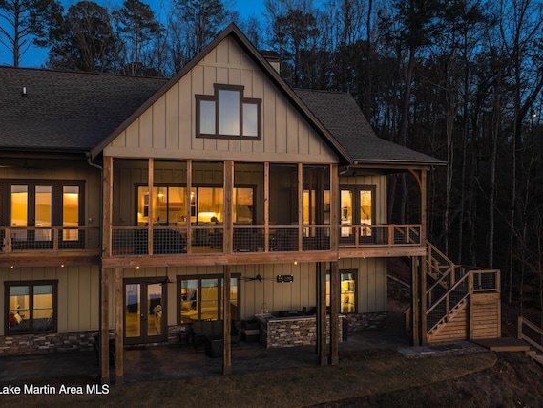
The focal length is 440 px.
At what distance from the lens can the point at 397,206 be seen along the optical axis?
117 feet

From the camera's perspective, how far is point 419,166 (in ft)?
52.3

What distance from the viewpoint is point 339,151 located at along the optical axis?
13901mm

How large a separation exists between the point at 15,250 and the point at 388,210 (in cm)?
2095

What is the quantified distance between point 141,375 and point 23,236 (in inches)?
243

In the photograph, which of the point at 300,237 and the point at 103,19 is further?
the point at 103,19

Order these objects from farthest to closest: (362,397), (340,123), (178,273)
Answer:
(340,123) → (178,273) → (362,397)

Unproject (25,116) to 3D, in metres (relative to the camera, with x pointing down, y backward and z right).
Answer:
(-3.06, -15.30, -8.59)

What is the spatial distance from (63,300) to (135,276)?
2.41 meters

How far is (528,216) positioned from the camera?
2683 cm

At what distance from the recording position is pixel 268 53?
1738cm

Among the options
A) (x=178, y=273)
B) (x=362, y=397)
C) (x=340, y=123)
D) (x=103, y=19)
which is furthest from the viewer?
(x=103, y=19)

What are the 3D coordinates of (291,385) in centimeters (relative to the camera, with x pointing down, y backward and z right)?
(499, -1220, 55)

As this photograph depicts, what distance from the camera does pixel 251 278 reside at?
16.5 meters

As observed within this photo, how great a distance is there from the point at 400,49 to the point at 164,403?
80.2 ft

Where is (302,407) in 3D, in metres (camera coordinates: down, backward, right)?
(5.16, -11.26, 0.80)

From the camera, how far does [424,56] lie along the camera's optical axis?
31.3 metres

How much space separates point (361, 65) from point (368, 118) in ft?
19.0

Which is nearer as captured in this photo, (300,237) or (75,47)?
(300,237)

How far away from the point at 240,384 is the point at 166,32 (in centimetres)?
3108

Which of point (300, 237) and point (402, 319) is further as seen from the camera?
point (402, 319)

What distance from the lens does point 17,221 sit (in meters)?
14.4

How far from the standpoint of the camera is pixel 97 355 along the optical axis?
13498 mm
